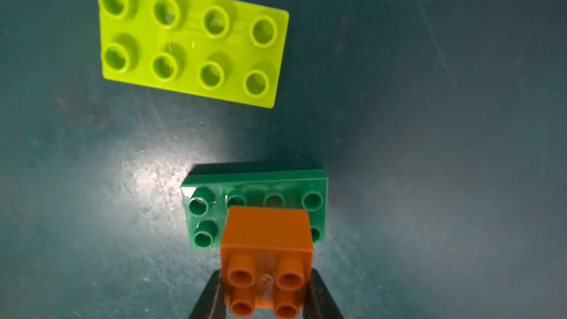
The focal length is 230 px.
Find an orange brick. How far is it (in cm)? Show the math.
Position in the image: (266, 240)
Edges: (221, 260), (312, 266)
Size in pixels = √((312 - 221)² + (266 - 260)²) = 91 px
Actual size ≈ 3.1 cm
Distance from the camera = focal length · actual size / size in pixels = 230 · 3.1 / 91 = 7.8 cm
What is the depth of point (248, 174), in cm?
10.5
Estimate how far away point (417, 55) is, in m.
0.09
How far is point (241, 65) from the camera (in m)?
0.08
